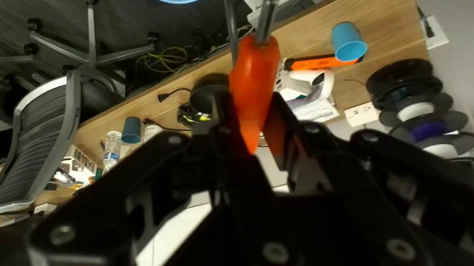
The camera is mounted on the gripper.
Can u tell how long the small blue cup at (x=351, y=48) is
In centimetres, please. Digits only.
10.0
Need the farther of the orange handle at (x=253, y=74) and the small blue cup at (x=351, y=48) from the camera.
small blue cup
